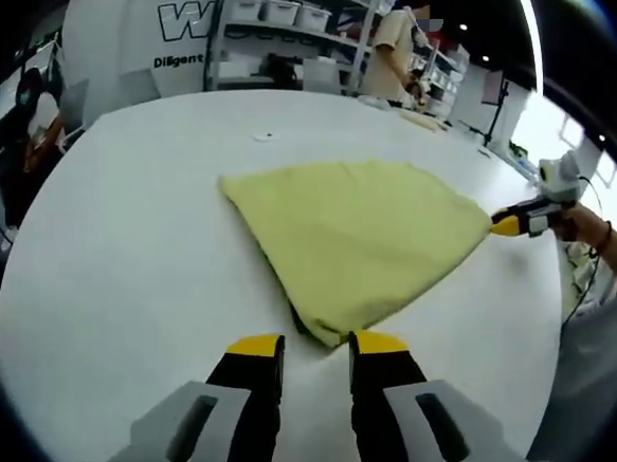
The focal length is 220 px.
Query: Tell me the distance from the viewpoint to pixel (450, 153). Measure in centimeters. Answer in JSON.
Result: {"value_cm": 61.5}
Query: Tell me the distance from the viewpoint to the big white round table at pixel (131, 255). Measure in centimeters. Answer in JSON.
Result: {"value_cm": 14.9}
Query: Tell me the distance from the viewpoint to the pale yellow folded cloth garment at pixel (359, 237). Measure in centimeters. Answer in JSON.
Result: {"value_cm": 20.7}
